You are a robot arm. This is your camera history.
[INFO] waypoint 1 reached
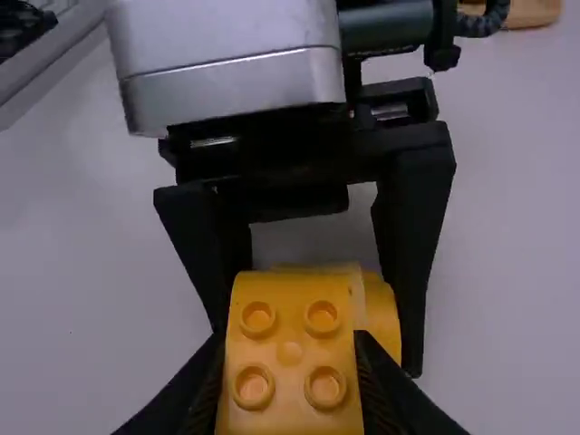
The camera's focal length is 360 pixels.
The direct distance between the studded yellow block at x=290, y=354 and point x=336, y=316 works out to 0.6 in.
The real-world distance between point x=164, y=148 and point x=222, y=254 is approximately 1.7 in.
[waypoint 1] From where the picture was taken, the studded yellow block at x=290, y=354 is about 3.3 in away.
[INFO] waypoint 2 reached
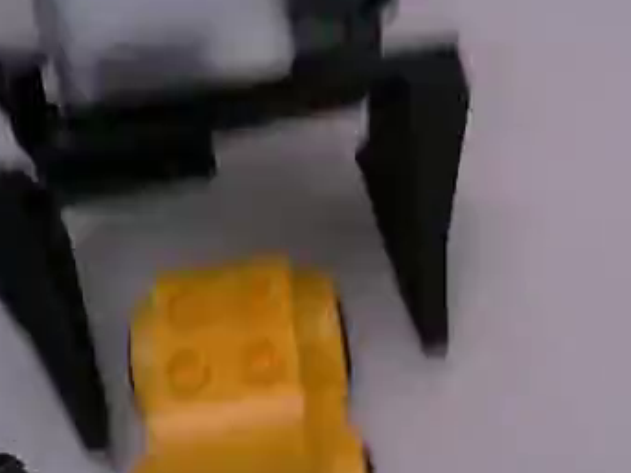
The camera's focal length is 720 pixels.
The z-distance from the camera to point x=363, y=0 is 7.7 in.
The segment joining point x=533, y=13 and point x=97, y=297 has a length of 9.3 in.
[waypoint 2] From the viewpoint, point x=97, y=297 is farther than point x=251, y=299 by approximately 2.4 in.
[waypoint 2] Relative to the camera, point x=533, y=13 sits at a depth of 13.2 in.
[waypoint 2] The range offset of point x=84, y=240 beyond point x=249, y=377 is 3.7 in.
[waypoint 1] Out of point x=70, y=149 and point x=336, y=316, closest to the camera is point x=336, y=316.
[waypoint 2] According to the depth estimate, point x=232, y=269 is 7.6 in from the camera.
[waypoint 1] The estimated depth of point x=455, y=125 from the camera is 9.9 in.
